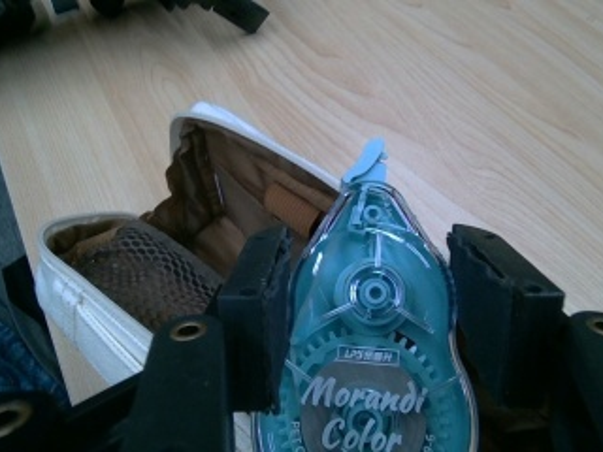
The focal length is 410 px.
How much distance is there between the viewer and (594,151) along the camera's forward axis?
26.7cm

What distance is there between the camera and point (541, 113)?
286 millimetres

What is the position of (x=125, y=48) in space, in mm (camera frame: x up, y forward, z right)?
(150, 355, -147)

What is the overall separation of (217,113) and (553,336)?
0.486ft

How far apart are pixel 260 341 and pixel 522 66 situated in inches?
13.11

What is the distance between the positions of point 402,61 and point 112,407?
0.32 metres

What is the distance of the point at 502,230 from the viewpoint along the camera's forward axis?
0.25 metres

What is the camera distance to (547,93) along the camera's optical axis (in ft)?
0.96

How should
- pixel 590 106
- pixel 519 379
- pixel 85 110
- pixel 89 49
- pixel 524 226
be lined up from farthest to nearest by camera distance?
pixel 89 49 → pixel 85 110 → pixel 590 106 → pixel 524 226 → pixel 519 379

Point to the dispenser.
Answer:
(370, 330)

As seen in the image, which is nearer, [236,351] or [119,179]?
[236,351]

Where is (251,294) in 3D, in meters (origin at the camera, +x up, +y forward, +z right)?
(-0.012, 0.072, -0.009)

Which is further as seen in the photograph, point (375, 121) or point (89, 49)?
point (89, 49)

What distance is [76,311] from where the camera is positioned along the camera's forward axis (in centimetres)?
14.9

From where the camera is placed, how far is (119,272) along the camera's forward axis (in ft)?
0.59

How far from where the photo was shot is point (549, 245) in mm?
239

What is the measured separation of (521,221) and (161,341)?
24.4cm

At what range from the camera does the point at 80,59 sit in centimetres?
35.2
